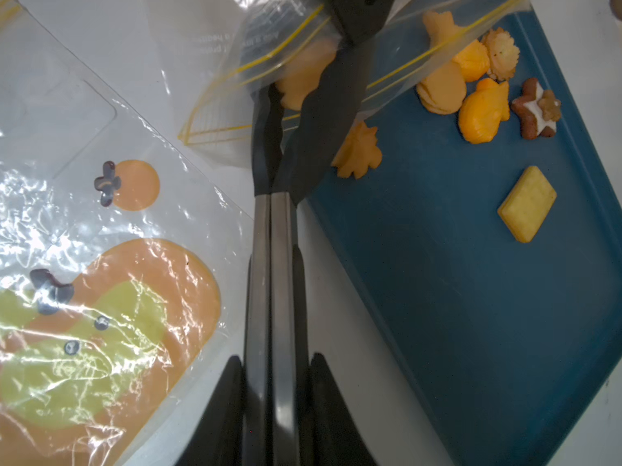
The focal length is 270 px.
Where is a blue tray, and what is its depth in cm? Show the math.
Position in the image: (509, 324)
Edge pixels: (412, 92), (585, 407)
Size in the image = √((585 - 412)² + (407 - 92)²) = 359 px
Physical size ≈ 30.0 cm
Depth = focal length × physical size / size in the image = 270 × 30.0 / 359 = 22.6 cm
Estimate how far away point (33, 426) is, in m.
0.137
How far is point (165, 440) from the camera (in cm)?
15.6
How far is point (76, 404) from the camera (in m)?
0.144
